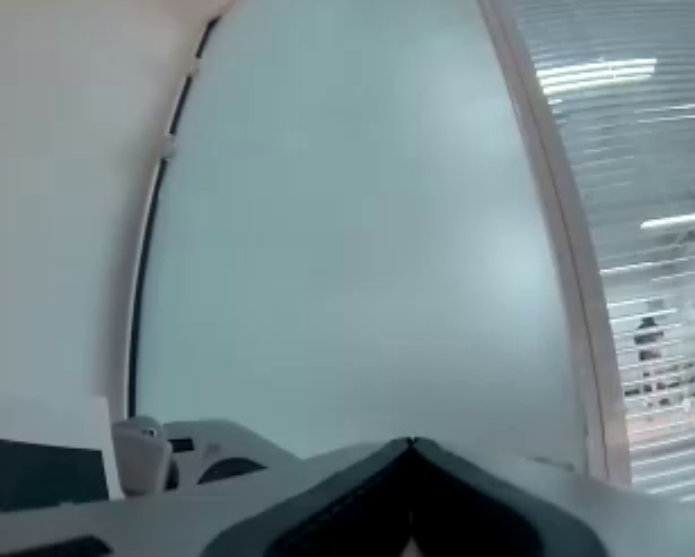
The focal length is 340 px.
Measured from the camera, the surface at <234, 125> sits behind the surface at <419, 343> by 35.9 cm.
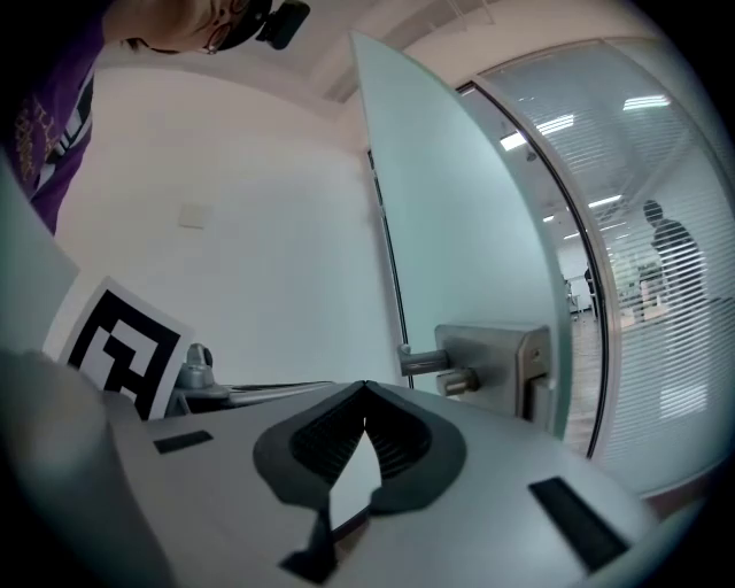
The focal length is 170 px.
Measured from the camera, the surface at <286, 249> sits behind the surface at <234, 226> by 12.9 cm.
